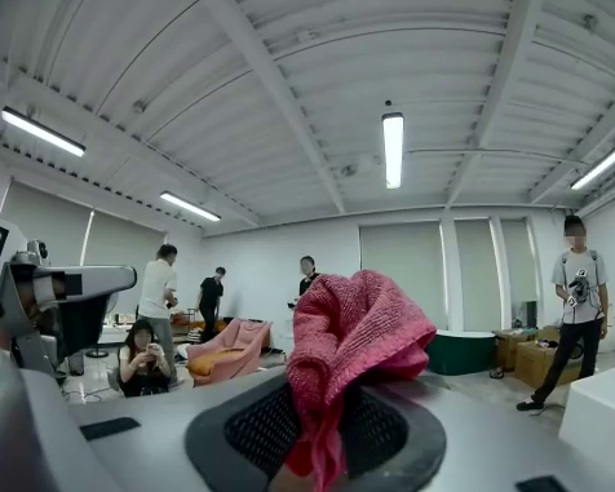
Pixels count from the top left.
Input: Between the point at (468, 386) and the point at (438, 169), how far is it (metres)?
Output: My estimate is 2.878 m.
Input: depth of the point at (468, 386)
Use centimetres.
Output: The point at (468, 386) sits about 149.4 cm away.
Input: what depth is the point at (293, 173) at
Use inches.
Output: I'd say 109.9 in.
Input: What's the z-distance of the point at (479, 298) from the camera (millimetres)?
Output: I'd estimate 2512 mm.
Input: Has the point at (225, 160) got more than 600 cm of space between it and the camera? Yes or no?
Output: no
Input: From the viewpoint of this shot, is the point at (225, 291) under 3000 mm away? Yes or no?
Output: no
